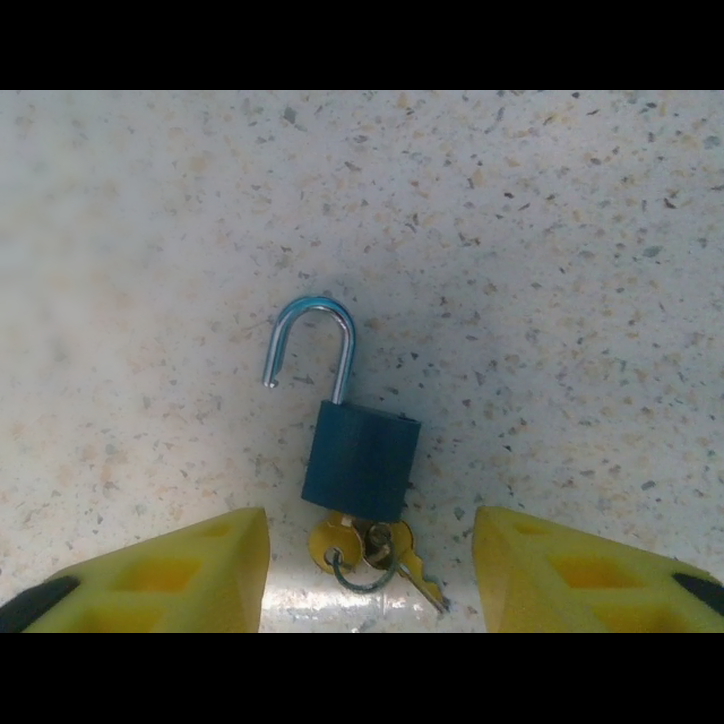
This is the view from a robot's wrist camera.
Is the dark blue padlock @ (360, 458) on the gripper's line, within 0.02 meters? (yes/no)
Yes.
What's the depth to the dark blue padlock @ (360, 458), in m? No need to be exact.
0.10
